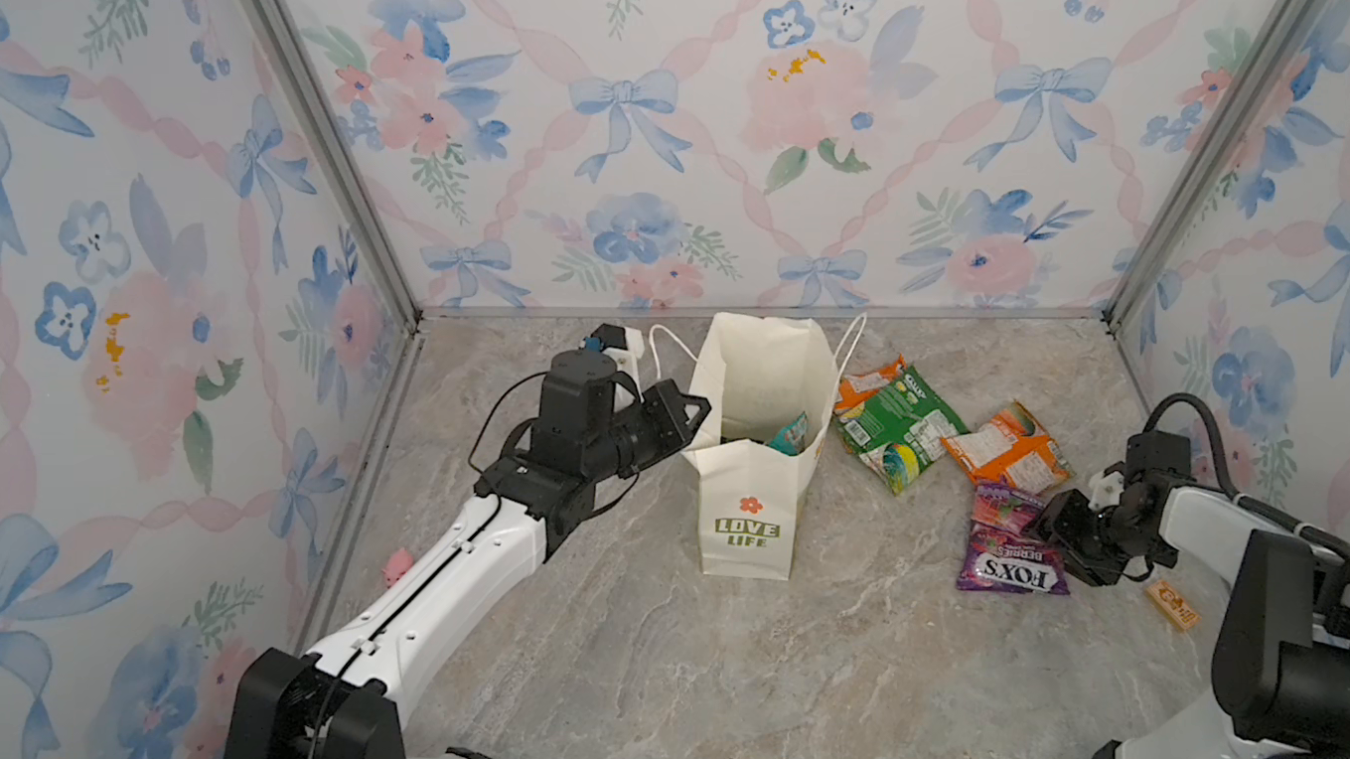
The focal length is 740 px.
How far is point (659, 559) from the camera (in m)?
0.954
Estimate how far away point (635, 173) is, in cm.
106.8
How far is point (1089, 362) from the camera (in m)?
1.178
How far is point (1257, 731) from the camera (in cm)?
48.9
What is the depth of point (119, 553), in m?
0.655
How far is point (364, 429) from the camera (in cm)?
114.9
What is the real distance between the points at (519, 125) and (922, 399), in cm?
68.4
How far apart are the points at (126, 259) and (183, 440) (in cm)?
18.1
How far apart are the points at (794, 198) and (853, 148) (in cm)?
11.1
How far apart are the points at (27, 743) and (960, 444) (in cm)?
100.0
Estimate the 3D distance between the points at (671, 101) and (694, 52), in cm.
7.5
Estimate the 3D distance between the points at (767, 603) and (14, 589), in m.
0.701
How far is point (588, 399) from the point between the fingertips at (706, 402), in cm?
21.3
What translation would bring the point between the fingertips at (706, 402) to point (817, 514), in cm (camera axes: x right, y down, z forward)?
14.5, 15.3, 18.6
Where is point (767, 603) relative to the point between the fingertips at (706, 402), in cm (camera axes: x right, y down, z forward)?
7.3, 25.1, 10.5
